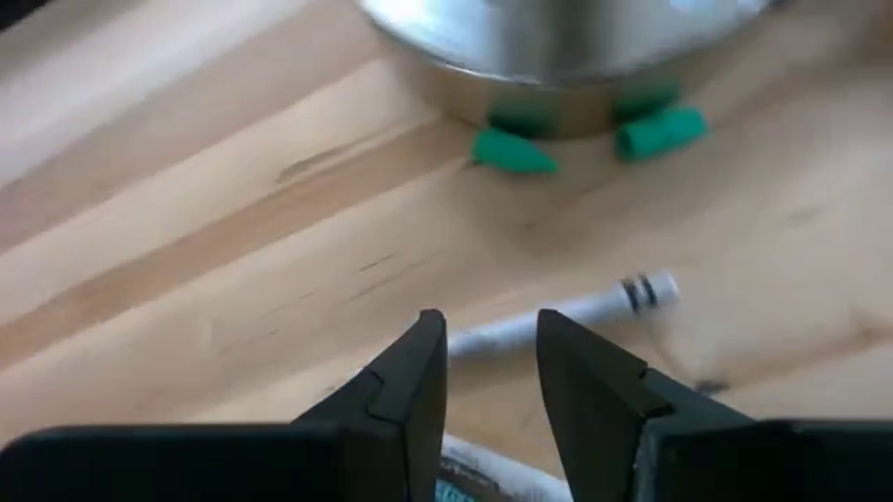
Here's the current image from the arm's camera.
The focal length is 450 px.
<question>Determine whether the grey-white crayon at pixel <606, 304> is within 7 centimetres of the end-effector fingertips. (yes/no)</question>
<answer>yes</answer>
